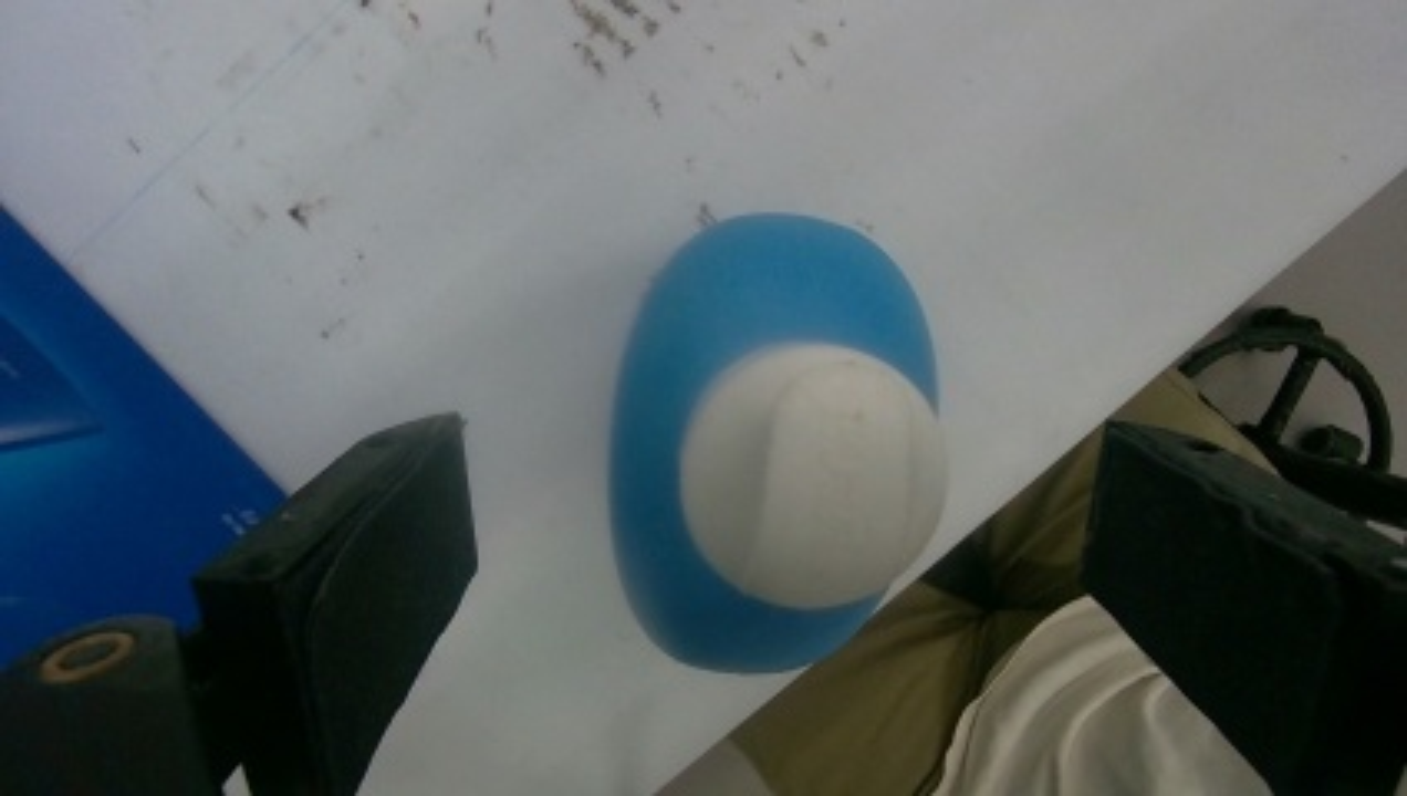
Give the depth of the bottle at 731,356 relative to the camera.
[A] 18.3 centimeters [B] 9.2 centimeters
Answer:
[B] 9.2 centimeters
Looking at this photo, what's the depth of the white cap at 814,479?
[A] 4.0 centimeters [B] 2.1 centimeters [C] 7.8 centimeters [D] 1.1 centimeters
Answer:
[C] 7.8 centimeters
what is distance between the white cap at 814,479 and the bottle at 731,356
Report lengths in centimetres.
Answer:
2.2 centimeters
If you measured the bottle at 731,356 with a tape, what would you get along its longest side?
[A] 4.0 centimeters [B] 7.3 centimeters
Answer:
[B] 7.3 centimeters
